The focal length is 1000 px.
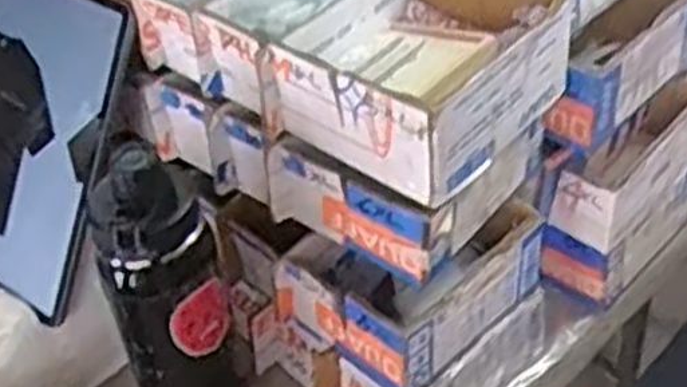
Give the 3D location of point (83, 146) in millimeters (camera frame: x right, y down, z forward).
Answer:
(-200, -36, 782)

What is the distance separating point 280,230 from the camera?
751mm

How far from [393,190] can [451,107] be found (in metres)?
0.074

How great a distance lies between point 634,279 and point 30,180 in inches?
20.78

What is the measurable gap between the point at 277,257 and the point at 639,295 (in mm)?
359

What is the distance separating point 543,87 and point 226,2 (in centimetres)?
22.6

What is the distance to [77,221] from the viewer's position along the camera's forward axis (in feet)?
2.561

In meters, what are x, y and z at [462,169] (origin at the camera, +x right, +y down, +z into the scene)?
(0.077, -0.015, 0.643)

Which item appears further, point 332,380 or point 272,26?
point 332,380

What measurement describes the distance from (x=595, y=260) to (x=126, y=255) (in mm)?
406

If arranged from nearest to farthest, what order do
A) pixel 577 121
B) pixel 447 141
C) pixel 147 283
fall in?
pixel 447 141 → pixel 147 283 → pixel 577 121

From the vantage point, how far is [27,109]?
85.4cm

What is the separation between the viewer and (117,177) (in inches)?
25.51

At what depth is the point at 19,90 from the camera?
0.862 meters

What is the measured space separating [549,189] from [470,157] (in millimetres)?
189

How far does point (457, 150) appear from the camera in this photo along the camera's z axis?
2.050 feet

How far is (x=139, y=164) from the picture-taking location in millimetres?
646

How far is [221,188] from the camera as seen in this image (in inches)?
30.76

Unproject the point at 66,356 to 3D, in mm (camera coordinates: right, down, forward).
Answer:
(-228, 134, 836)

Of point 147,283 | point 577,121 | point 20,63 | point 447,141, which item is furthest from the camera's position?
point 20,63

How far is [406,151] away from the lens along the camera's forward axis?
612 millimetres

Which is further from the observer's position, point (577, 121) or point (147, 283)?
point (577, 121)

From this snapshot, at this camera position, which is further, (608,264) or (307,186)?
(608,264)
